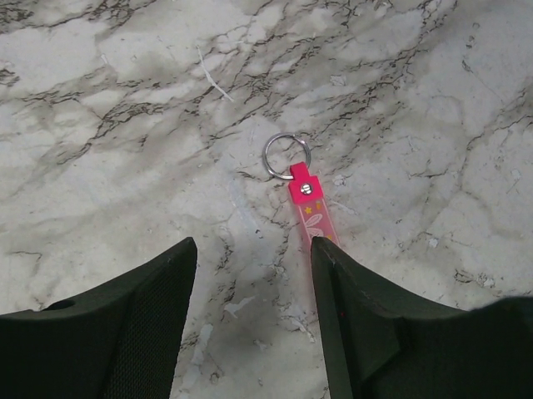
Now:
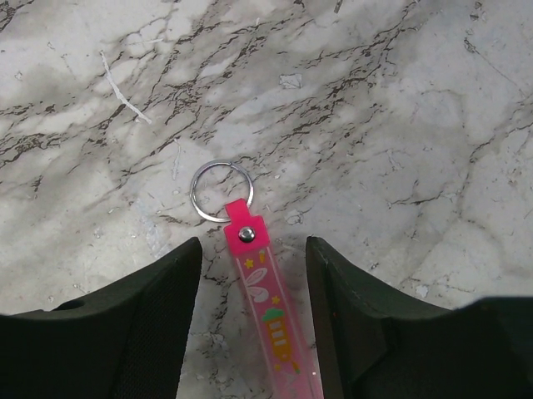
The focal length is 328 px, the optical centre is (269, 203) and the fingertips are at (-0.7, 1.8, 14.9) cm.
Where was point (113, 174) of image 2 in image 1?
[203, 138]
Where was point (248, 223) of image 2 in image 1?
[307, 180]
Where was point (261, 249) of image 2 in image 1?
[317, 200]
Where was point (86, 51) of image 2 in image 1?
[186, 45]
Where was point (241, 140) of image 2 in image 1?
[300, 120]
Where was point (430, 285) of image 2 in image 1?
[439, 239]
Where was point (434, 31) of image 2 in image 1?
[441, 53]
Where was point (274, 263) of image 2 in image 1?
[327, 210]
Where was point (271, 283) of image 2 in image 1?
[325, 225]
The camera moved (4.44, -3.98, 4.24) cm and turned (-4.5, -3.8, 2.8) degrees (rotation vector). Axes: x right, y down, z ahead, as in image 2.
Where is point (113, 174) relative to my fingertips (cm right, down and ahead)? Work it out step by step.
Same point in image 1: (203, 138)
Lens distortion: small
Without the rotation = (203, 138) rotated by (4.5, 3.8, -2.8) degrees = (221, 114)
Parallax in x = 221 − 113 = 108 px
Pixels from centre = 221 − 269 = -48 px
Depth = (focal length × move right − pixels from centre × move ahead) ÷ parallax = (328 × 4.44 − (-48) × 4.24) ÷ 108 = (1456.32 − (-203.52)) ÷ 108 = 1659.84 ÷ 108 = 15.4 cm
Right of the camera = (x − centre x) × depth ÷ focal length = (113 − 269) × 15.4 ÷ 328 = -7.3 cm
Down from the camera = (y − centre y) × depth ÷ focal length = (174 − 203) × 15.4 ÷ 328 = -1.4 cm
Offset = (right, down, depth) − fingertips = (-7.3, -1.4, 15.4) − (-0.7, 1.8, 14.9) = (-6.6, -3.2, 0.5) cm
If I closed now, would that point be between the fingertips? no
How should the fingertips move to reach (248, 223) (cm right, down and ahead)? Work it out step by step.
Same point in image 1: (307, 180)
Lens distortion: small
Without the rotation = (307, 180) rotated by (4.5, 3.8, -2.8) degrees = (328, 151)
Parallax in x = 328 − 248 = 80 px
Pixels from centre = 328 − 269 = 59 px
Depth = (focal length × move right − pixels from centre × move ahead) ÷ parallax = (328 × 4.44 − 59 × 4.24) ÷ 80 = (1456.32 − 250.16) ÷ 80 = 1206.16 ÷ 80 = 15.1 cm
Right of the camera = (x − centre x) × depth ÷ focal length = (248 − 269) × 15.1 ÷ 328 = -1.0 cm
Down from the camera = (y − centre y) × depth ÷ focal length = (223 − 203) × 15.1 ÷ 328 = 0.9 cm
Offset = (right, down, depth) − fingertips = (-1.0, 0.9, 15.1) − (-0.7, 1.8, 14.9) = (-0.3, -0.9, 0.2) cm
If I closed now, would that point be between the fingertips? maybe
